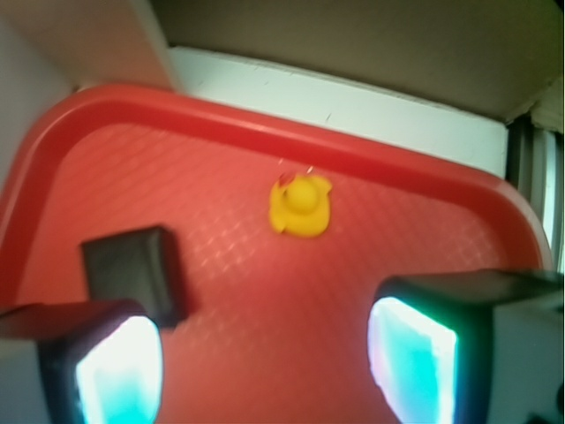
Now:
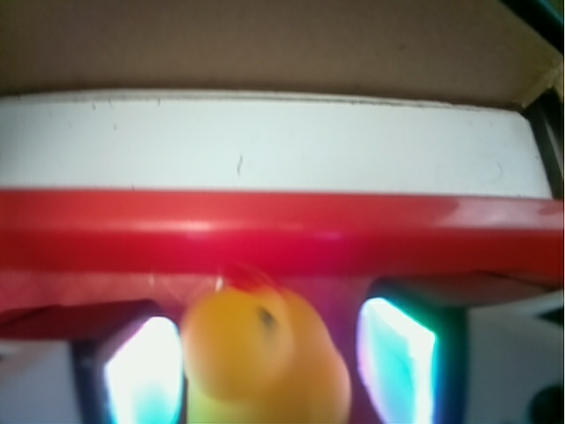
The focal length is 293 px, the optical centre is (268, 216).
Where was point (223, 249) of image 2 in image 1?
[317, 153]
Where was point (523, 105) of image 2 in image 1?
[506, 120]
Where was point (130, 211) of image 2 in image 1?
[283, 127]
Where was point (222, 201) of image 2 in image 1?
[322, 132]
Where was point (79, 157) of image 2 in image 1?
[247, 95]
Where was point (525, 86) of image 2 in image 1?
[507, 108]
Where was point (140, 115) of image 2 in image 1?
[281, 79]
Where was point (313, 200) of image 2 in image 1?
[361, 141]
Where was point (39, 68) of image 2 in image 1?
[233, 41]
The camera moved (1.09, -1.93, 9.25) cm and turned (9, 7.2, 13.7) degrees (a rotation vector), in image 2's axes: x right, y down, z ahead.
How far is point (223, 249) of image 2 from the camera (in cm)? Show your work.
Match in image 1: (317, 153)
Lens distortion: small
With the camera's turn undone = (317, 153) rotated by (-9, -7.2, -13.7) degrees = (269, 195)
Parallax in y = 195 − 249 = -54 px
Pixels from centre = 195 − 216 = -21 px
Depth = (focal length × move down − pixels from centre × move ahead) / parallax = (293 × (-1.93) − (-21) × 9.25) / (-54) = (-565.49 − (-194.25)) / (-54) = -371.24 / (-54) = 6.9 cm
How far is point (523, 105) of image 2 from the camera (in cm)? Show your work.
Match in image 1: (506, 120)
Lens distortion: too large to triangulate
Depth ≈ 10.7 cm
